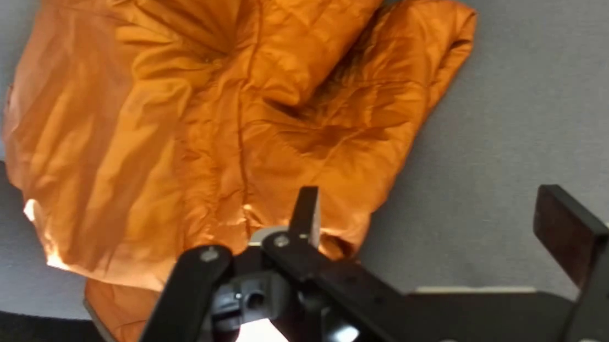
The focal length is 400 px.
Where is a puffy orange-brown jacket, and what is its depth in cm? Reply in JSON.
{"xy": [226, 84], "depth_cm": 29.0}
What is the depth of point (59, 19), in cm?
34.6
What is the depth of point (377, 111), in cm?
31.2
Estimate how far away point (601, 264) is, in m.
0.096
